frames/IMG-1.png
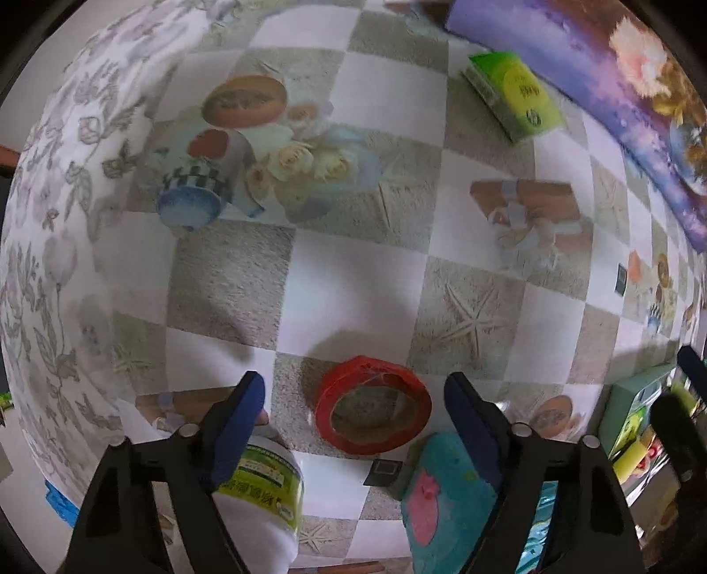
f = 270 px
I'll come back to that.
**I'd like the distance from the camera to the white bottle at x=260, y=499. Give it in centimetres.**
8.7 cm

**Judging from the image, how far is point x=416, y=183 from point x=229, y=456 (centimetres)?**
14.4 cm

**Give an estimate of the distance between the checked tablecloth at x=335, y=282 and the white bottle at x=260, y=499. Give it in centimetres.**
10.6 cm

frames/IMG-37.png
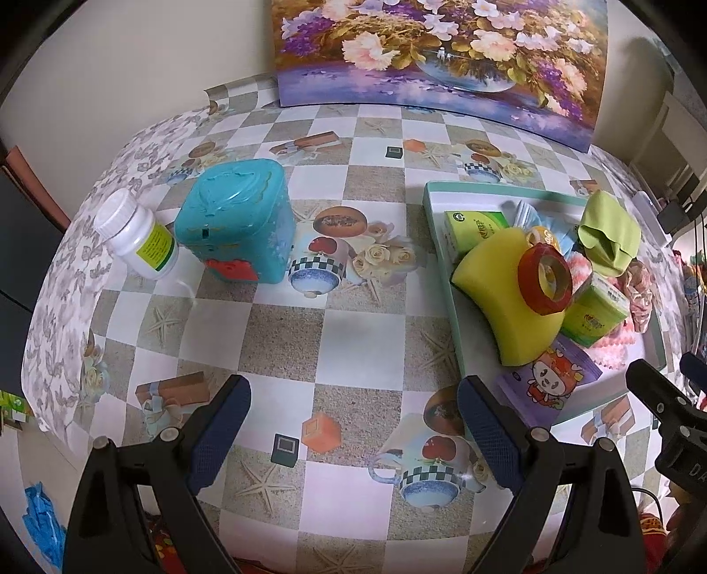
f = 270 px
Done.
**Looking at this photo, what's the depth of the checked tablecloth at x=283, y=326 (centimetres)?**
21.8 cm

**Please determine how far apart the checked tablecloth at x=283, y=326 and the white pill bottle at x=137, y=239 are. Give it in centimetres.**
16.8 cm

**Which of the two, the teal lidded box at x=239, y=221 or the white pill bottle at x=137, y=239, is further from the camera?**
the white pill bottle

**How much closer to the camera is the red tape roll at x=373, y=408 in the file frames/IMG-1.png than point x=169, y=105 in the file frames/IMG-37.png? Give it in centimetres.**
27.2 cm

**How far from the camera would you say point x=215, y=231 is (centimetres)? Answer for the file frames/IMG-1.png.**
12.2 cm

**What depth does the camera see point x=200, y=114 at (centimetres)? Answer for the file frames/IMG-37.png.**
40.9 cm

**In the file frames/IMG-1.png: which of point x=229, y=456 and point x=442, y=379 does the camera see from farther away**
point x=442, y=379

